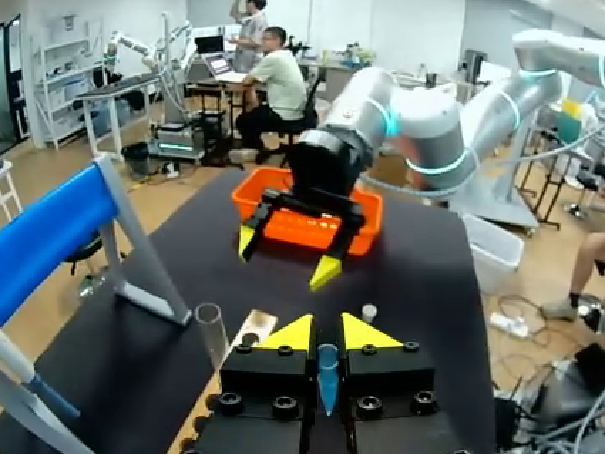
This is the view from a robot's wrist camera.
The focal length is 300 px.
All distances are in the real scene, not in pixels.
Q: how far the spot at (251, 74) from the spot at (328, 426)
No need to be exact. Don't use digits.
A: two hundred thirty-eight centimetres
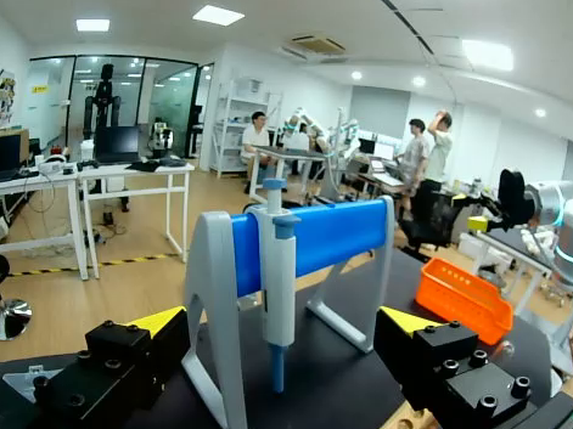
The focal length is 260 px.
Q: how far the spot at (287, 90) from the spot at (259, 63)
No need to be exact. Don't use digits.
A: eighty-seven centimetres
